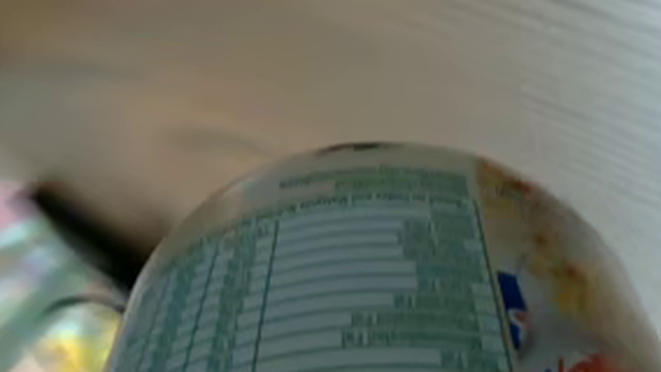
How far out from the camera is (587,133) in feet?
0.515

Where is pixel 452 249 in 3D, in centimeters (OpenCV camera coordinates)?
(1.3, 0.7, 7.7)

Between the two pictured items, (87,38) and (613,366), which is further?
(87,38)

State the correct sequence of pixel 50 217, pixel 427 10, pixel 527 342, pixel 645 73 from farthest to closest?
pixel 50 217 → pixel 427 10 → pixel 645 73 → pixel 527 342

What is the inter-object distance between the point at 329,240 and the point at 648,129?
0.093m

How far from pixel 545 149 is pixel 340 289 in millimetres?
109

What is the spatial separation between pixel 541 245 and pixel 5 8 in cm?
32.6

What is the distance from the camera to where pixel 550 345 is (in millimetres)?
70

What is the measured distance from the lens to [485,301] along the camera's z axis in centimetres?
7.3

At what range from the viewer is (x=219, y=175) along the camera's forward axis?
0.313 metres

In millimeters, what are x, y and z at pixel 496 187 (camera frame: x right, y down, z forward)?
(20, 0, 88)

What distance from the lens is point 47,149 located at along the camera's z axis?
47.2 cm

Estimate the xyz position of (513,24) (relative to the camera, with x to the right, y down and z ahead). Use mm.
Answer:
(37, -33, 150)

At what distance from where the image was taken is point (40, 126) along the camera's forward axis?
449 millimetres

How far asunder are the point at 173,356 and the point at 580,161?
4.59 inches

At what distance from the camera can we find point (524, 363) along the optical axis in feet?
0.221

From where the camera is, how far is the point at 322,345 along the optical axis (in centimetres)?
6.9

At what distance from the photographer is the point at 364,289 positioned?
0.073m

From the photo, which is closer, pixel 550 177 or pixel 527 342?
pixel 527 342

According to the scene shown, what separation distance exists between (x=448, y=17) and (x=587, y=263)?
8.9cm

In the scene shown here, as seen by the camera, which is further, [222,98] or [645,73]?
[222,98]

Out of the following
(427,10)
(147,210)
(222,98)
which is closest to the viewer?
(427,10)
